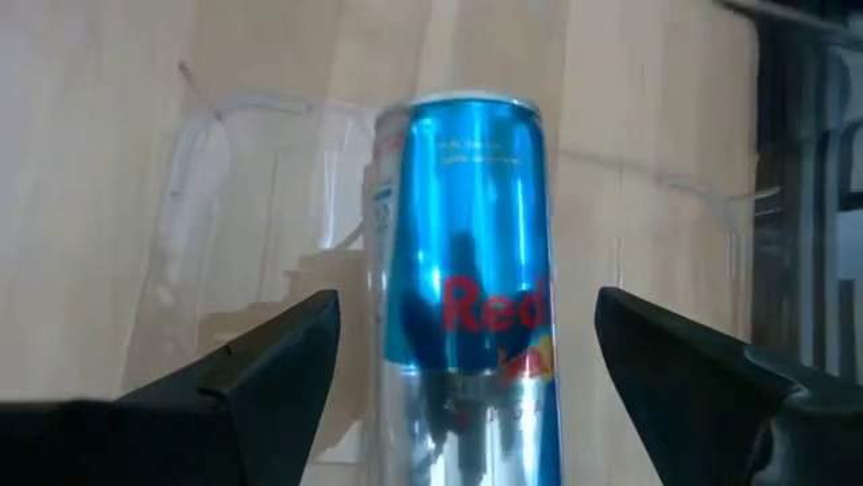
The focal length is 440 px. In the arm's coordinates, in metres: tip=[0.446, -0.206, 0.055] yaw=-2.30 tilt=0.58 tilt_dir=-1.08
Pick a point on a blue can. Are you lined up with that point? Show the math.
Blue can: at (464, 270)
Where the gripper would land: (471, 313)
Gap right in the picture ≈ -0.006 m
Gap up in the picture ≈ 0.010 m
Picture right, in the arm's axes = (cos(yaw), sin(yaw)) = (cos(-2.30), sin(-2.30)) = (-0.666, -0.746)
Picture up, in the arm's axes = (-sin(yaw), cos(yaw)) = (0.746, -0.666)
Move = gap right × picture right + gap up × picture up = -0.006 × (-0.666, -0.746) + 0.010 × (0.746, -0.666) = (0.011, -0.002) m
Goal = tip + move = (0.446, -0.206) + (0.011, -0.002) = (0.457, -0.208) m
Distance to move = √(0.011² + (-0.002)²) = 0.011 m
Lined up (within 0.02 m)? 0.011 < 0.02, so yes
